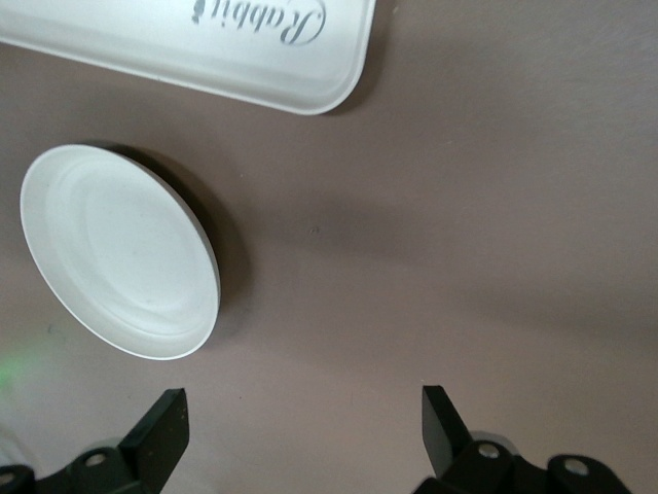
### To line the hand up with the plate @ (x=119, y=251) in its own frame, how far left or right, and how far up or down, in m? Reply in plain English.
To line the gripper up with the plate @ (x=119, y=251) in its own frame, it should move 0.178 meters left and 0.034 meters up.

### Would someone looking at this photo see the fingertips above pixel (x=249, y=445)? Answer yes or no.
Yes.

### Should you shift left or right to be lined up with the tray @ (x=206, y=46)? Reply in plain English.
Horizontally, the tray @ (x=206, y=46) is offset from the gripper to the left.

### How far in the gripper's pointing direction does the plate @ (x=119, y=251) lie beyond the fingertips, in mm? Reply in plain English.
Only counting the approach direction, the plate @ (x=119, y=251) is forward of the fingertip plane by 199 millimeters.

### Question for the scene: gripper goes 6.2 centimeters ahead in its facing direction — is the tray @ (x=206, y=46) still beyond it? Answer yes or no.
yes

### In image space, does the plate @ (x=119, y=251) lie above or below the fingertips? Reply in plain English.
The plate @ (x=119, y=251) appears above the fingertips in the photo.

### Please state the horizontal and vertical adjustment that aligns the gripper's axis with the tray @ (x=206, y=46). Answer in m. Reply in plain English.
To line the gripper up with the tray @ (x=206, y=46) in its own frame, it should move 0.068 meters left and 0.176 meters up.

